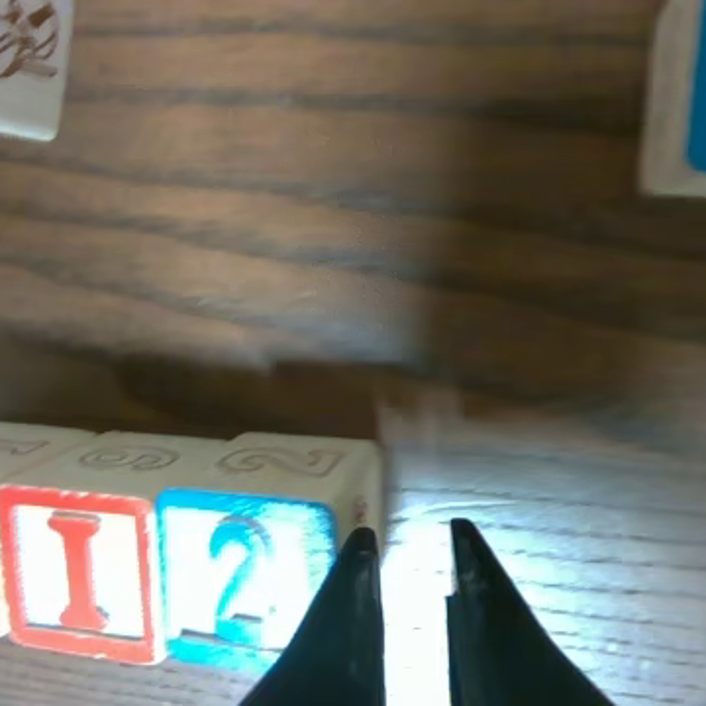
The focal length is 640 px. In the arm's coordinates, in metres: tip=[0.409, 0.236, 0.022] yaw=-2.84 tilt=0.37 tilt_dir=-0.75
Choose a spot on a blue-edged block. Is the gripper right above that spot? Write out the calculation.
Blue-edged block: pixel (248, 546)
Where the gripper would land: (424, 516)
Gap right in the image ≈ -0.023 m
Gap up in the image ≈ 0.005 m, ignoring height (the point only appears below the landing spot because of the viewpoint)
Image right, in the arm's axes = (cos(yaw), sin(yaw)) = (cos(-2.84), sin(-2.84)) = (-0.955, -0.297)
Image up, in the arm's axes = (-sin(yaw), cos(yaw)) = (0.297, -0.955)
Move = gap right × image right + gap up × image up = -0.023 × (-0.955, -0.297) + 0.005 × (0.297, -0.955) = (0.023, 0.002) m
New position = tip + move = (0.409, 0.236) + (0.023, 0.002) = (0.432, 0.238) m
Length of the move = √(0.023² + 0.002²) = 0.023 m
Lined up (within 0.02 m)? 0.023 ≥ 0.02, so no
